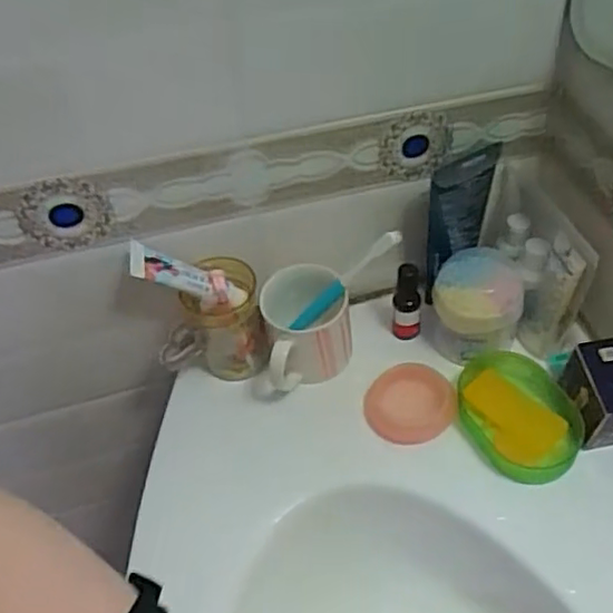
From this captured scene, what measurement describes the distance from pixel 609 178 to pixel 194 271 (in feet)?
1.19

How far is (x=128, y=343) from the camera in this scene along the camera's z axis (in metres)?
0.68

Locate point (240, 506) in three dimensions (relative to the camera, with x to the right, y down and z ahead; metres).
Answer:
(-0.057, 0.176, 0.612)

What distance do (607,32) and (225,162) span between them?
1.102 ft

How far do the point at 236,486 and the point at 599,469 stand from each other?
1.029 ft

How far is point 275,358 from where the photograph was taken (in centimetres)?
61.0

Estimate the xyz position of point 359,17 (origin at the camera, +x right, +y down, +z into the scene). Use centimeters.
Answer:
(4.3, -23.0, 54.2)

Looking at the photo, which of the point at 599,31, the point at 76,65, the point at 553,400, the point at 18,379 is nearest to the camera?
the point at 76,65

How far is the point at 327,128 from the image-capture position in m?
0.58

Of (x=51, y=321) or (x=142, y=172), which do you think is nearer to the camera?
(x=142, y=172)

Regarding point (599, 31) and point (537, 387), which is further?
point (537, 387)

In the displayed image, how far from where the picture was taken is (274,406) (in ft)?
2.13

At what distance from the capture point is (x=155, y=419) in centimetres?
79.5

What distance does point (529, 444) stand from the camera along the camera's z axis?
592 mm

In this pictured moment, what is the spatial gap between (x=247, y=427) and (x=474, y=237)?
27.9cm

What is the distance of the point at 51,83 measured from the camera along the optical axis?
19.27 inches

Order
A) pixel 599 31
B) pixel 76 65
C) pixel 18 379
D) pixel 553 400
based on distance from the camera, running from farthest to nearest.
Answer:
pixel 18 379 → pixel 553 400 → pixel 599 31 → pixel 76 65

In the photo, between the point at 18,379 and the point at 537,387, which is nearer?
the point at 537,387

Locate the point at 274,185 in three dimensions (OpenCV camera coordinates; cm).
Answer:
(-2.7, -10.5, 60.1)

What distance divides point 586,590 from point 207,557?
0.32 meters

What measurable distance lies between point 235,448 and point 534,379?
279 millimetres

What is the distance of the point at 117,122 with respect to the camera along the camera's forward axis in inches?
20.49

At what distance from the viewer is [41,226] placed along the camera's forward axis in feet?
1.85
